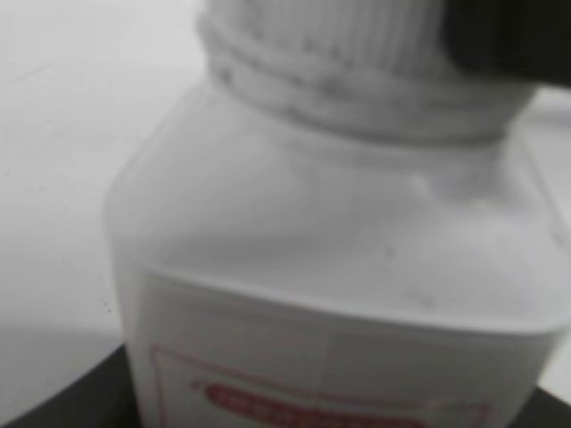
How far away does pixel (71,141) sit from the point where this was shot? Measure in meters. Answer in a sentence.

It's 0.222 m away.

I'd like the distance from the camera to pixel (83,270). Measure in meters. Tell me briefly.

Estimated at 0.153 m.

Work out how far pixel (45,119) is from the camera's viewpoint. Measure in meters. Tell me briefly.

0.238 m.

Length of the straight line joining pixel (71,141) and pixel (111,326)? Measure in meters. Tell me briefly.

roughly 0.123 m

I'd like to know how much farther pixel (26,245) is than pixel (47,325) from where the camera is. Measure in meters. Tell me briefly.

About 0.027 m.

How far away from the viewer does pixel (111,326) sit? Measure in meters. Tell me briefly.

Somewhere near 0.135 m.

